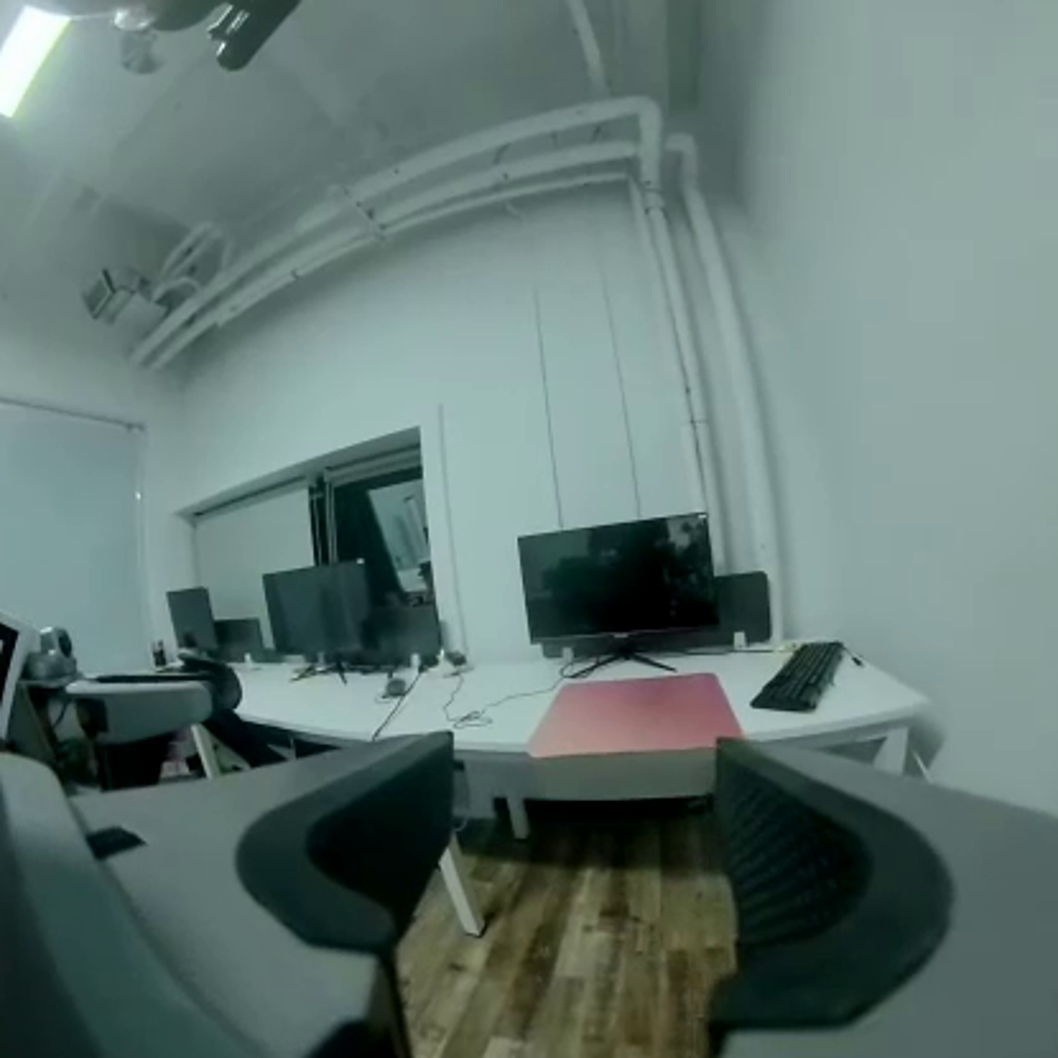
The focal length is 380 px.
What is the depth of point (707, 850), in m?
1.24
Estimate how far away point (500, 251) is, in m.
1.53
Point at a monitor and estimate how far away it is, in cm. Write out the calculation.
Location: (633, 577)
Endpoints: (525, 591), (713, 569)
Size in pixels = sqrt((713 - 525)**2 + (591 - 569)**2) = 189 px
Real size ~ 61.6 cm
Distance from the camera = focal length * real size / size in pixels = 380 * 61.6 / 189 = 123.9 cm
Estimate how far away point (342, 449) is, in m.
1.69
